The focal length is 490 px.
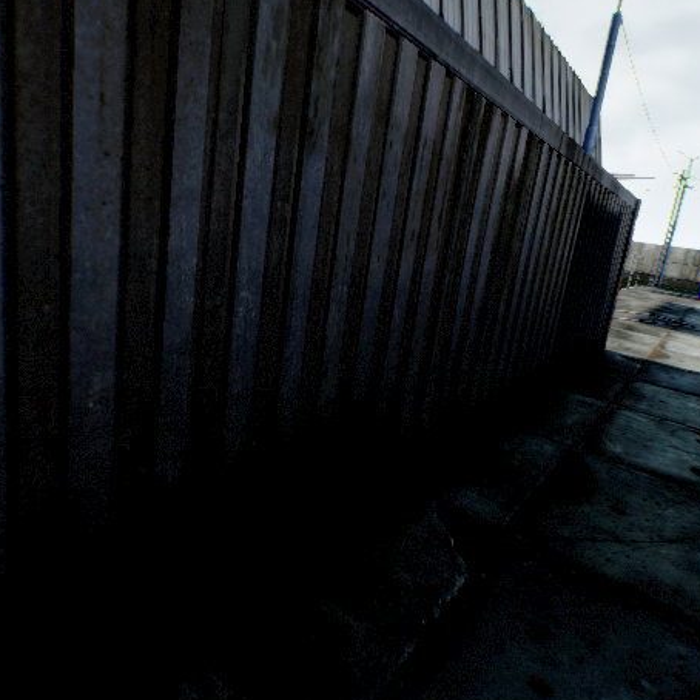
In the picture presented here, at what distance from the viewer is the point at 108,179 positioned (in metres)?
1.46

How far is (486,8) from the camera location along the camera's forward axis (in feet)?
52.6

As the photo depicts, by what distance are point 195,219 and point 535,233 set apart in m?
3.78

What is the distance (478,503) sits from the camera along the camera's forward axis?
3.71m

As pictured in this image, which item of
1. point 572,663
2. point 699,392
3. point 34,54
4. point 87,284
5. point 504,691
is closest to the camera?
point 34,54

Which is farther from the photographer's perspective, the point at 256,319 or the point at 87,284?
the point at 256,319

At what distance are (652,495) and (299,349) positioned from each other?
359 centimetres

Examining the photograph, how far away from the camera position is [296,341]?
230 centimetres

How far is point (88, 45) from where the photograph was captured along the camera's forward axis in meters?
1.32

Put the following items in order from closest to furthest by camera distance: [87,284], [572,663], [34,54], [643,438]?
1. [34,54]
2. [87,284]
3. [572,663]
4. [643,438]

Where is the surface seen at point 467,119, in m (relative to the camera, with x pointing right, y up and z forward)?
(0.76, 1.48, 3.05)

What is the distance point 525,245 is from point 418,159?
2159mm

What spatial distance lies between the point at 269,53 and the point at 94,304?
1.07 meters

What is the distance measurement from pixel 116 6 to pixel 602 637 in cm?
336

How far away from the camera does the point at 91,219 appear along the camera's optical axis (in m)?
1.45

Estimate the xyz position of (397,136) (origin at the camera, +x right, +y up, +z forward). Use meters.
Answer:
(0.25, 1.11, 2.48)

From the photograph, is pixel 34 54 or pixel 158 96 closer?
pixel 34 54

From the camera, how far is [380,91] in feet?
7.59

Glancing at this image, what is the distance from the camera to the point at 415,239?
113 inches

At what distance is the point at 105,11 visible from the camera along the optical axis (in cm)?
132

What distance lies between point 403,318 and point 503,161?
1.59 meters

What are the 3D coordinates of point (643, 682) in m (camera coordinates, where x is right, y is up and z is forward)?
(1.40, -1.56, 2.34)
